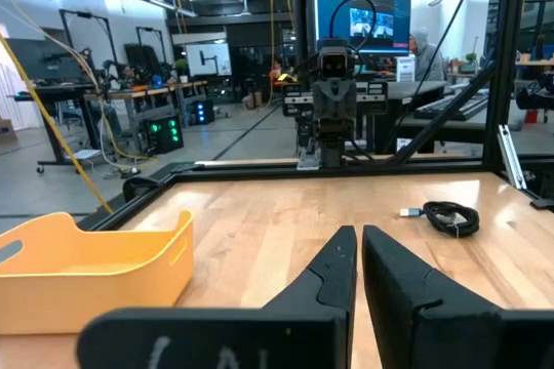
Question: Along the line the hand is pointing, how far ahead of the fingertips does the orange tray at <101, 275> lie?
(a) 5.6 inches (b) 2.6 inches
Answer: (a) 5.6 inches

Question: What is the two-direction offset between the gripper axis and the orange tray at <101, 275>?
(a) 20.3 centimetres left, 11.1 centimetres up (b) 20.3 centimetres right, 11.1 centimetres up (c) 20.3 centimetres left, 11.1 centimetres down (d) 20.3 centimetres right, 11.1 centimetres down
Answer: (c) 20.3 centimetres left, 11.1 centimetres down

